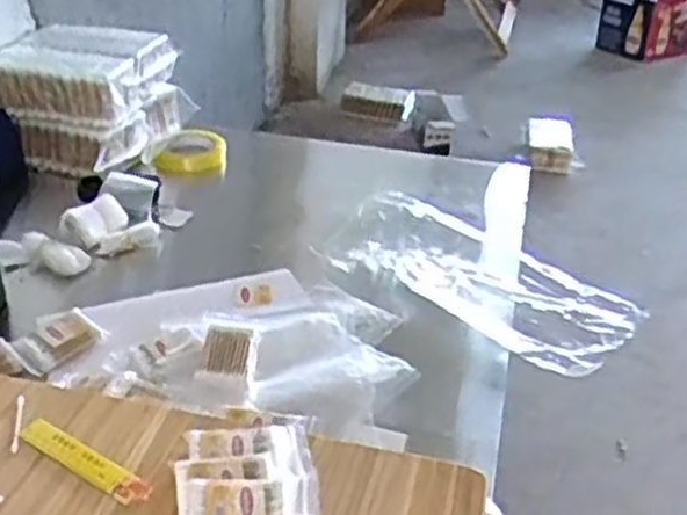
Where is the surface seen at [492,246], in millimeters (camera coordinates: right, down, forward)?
(201, -15, 1207)

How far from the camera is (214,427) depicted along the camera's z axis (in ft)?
2.672

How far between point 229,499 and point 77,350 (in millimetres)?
362

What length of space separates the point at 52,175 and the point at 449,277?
2.160 feet

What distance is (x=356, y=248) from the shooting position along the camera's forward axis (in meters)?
1.216

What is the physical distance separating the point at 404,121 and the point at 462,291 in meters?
1.695

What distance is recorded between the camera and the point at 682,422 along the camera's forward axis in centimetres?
171.4

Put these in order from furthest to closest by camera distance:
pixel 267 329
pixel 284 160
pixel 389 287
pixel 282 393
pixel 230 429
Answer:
pixel 284 160
pixel 389 287
pixel 267 329
pixel 282 393
pixel 230 429

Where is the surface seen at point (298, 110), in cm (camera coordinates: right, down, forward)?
(-13.7, -45.0, 272.3)

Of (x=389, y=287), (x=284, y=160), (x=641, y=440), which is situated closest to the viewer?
(x=389, y=287)

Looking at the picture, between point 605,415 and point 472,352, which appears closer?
point 472,352

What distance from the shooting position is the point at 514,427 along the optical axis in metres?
1.675

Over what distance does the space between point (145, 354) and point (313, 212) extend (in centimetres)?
54.3

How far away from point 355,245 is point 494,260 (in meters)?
0.188

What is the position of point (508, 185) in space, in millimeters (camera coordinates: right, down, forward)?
(254, -111, 1375)

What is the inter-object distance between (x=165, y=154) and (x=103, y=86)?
170mm

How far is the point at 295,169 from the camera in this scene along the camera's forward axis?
146.5cm

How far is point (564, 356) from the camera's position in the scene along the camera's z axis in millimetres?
1030

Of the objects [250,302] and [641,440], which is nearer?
[250,302]

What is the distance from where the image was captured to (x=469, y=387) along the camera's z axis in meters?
0.984

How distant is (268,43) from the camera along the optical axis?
2.854 metres

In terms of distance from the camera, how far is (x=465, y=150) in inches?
106.23
